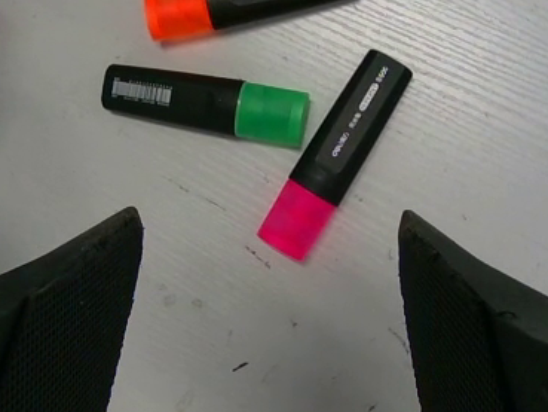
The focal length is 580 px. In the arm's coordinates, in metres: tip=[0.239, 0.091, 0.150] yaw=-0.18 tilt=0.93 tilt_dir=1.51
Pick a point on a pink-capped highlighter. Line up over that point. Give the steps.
Pink-capped highlighter: at (324, 174)
Spot straight below the gripper: (323, 201)
Error right in the image ≈ 0.001 m
Error up in the image ≈ 0.012 m
Image right, in the arm's axes = (cos(yaw), sin(yaw)) = (cos(-0.18), sin(-0.18)) = (0.984, -0.179)
Image up, in the arm's axes = (-sin(yaw), cos(yaw)) = (0.179, 0.984)
Move = error right × image right + error up × image up = 0.001 × (0.984, -0.179) + 0.012 × (0.179, 0.984) = (0.003, 0.012) m
Goal = tip + move = (0.239, 0.091) + (0.003, 0.012) = (0.242, 0.103) m
Distance to move = √(0.003² + 0.012²) = 0.012 m
Lined up before the move (within 0.02 m)? 0.012 < 0.02, so yes
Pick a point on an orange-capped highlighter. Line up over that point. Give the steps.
Orange-capped highlighter: at (195, 8)
Spot straight below the gripper: (323, 201)
Error right in the image ≈ -0.062 m
Error up in the image ≈ 0.092 m
Image right, in the arm's axes = (cos(yaw), sin(yaw)) = (cos(-0.18), sin(-0.18)) = (0.984, -0.179)
Image up, in the arm's axes = (-sin(yaw), cos(yaw)) = (0.179, 0.984)
Move = error right × image right + error up × image up = -0.062 × (0.984, -0.179) + 0.092 × (0.179, 0.984) = (-0.045, 0.102) m
Goal = tip + move = (0.239, 0.091) + (-0.045, 0.102) = (0.194, 0.193) m
Distance to move = √((-0.045)² + 0.102²) = 0.111 m
Lined up before the move (within 0.02 m)? 0.111 ≥ 0.02, so no
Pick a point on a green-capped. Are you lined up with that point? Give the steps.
Green-capped: at (271, 112)
Spot straight below the gripper: (323, 201)
Error right in the image ≈ -0.025 m
Error up in the image ≈ 0.041 m
Image right, in the arm's axes = (cos(yaw), sin(yaw)) = (cos(-0.18), sin(-0.18)) = (0.984, -0.179)
Image up, in the arm's axes = (-sin(yaw), cos(yaw)) = (0.179, 0.984)
Move = error right × image right + error up × image up = -0.025 × (0.984, -0.179) + 0.041 × (0.179, 0.984) = (-0.017, 0.045) m
Goal = tip + move = (0.239, 0.091) + (-0.017, 0.045) = (0.222, 0.136) m
Distance to move = √((-0.017)² + 0.045²) = 0.048 m
Lined up (within 0.02 m)? 0.048 ≥ 0.02, so no
